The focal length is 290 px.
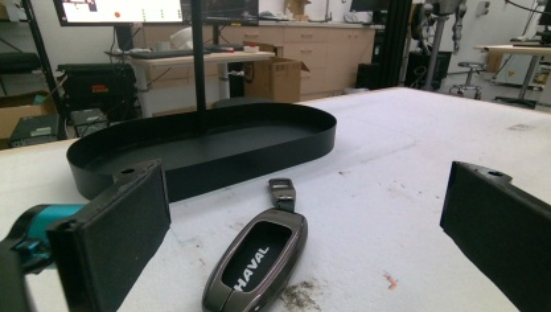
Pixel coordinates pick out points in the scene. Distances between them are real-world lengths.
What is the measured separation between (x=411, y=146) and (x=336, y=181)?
15.1 centimetres

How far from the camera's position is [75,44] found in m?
2.423

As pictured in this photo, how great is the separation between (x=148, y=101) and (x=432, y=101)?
1517mm

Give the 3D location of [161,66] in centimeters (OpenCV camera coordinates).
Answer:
(-51.7, -40.6, 130.2)

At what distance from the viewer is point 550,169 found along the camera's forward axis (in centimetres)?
30.6

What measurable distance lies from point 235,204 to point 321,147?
129mm

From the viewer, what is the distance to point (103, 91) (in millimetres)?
2185

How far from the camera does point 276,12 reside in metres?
2.876

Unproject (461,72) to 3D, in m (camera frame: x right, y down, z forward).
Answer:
(2.618, -1.179, 3.991)

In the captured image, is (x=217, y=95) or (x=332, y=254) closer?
(x=332, y=254)

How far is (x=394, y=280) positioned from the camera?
0.167 meters

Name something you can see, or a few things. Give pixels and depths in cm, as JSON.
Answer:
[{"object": "tray", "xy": [201, 146], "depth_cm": 35.4}, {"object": "key fob", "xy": [257, 259], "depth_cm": 16.9}]

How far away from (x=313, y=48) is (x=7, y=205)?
3.146m

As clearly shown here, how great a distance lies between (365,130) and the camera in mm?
419

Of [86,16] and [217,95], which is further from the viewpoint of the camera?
[217,95]

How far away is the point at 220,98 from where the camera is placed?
1.976m

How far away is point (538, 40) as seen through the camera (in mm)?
1868

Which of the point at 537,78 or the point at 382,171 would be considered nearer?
the point at 382,171
